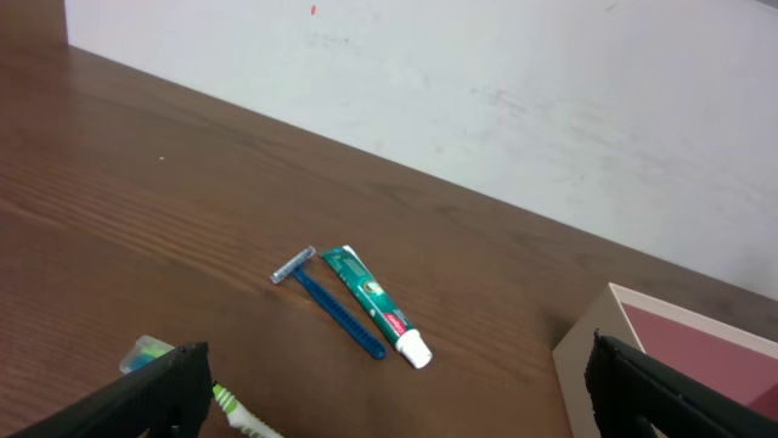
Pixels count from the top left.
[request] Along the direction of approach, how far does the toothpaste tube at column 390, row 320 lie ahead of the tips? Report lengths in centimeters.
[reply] That'd be 17.8 cm.
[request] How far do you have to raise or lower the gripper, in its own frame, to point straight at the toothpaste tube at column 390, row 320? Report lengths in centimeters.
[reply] Shift 13.9 cm down.
